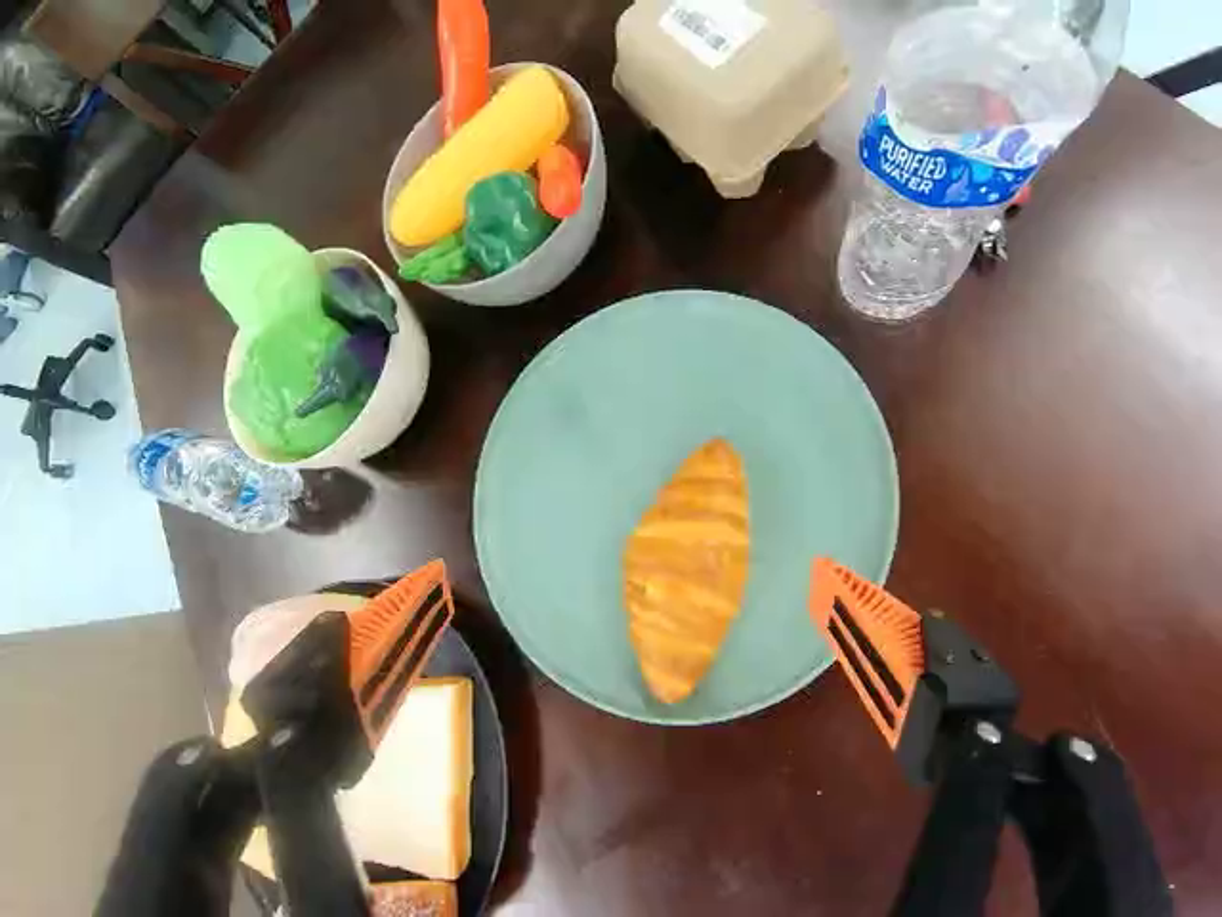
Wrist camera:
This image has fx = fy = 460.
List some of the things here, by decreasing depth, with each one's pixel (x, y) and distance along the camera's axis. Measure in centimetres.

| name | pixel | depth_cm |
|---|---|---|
| clear plastic water bottle | [186, 469] | 35.8 |
| white bowl | [398, 394] | 31.5 |
| green plate | [585, 438] | 30.5 |
| black plate | [453, 656] | 30.4 |
| yellow toy corn | [527, 115] | 29.3 |
| purple toy eggplant | [356, 297] | 29.3 |
| white bowl | [569, 241] | 29.0 |
| orange toy carrot | [463, 25] | 28.9 |
| purple toy eggplant | [358, 362] | 28.3 |
| toy bread slice | [411, 805] | 28.0 |
| green toy bell pepper | [506, 222] | 27.9 |
| orange toy carrot | [560, 170] | 26.0 |
| beige egg carton | [734, 86] | 24.9 |
| toy bread slice | [686, 562] | 23.0 |
| clear plastic water bottle | [972, 100] | 14.3 |

